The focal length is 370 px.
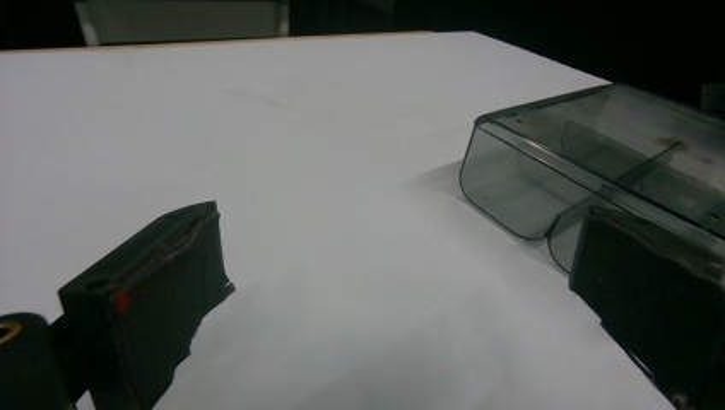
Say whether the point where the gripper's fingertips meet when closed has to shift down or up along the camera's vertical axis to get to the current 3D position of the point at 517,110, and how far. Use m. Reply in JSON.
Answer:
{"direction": "up", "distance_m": 0.065}

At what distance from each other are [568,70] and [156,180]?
522mm

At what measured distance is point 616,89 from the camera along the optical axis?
292mm

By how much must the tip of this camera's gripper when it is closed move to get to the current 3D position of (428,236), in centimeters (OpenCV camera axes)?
(2.5, 0.9, 8.0)

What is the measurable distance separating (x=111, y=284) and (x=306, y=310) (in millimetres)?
98

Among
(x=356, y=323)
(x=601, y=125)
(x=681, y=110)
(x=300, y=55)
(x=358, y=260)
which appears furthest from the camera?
(x=300, y=55)

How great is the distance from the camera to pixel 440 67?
43.2cm

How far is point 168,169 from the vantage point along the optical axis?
209 millimetres

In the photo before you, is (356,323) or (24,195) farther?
(24,195)

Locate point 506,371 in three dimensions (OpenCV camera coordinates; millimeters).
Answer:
(54, 62, 138)

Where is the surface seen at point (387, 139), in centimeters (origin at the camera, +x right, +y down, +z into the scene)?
(1.8, -4.8, 27.2)

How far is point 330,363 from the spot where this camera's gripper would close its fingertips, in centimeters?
5.6

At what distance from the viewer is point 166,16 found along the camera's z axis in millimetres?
1515

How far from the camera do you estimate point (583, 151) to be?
29.6cm

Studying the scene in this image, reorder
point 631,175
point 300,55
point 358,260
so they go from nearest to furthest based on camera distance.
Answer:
point 358,260
point 631,175
point 300,55

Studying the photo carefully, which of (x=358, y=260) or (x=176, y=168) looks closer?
(x=358, y=260)

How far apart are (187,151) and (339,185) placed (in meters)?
0.10

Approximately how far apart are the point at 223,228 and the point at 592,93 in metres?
0.27

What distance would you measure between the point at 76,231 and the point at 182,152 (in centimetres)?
7.6

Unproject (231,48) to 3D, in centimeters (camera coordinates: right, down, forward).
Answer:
(-13.9, -16.6, 39.0)

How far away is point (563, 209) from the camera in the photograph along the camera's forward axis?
177mm

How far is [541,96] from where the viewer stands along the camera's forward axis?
398 mm

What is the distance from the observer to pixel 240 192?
202 millimetres

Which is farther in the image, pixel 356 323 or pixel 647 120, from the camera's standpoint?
pixel 647 120

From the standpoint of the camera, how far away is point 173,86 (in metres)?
0.30

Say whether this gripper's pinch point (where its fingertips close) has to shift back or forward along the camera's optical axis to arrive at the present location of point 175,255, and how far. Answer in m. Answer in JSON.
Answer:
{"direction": "back", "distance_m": 0.045}

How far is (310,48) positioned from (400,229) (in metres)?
0.31
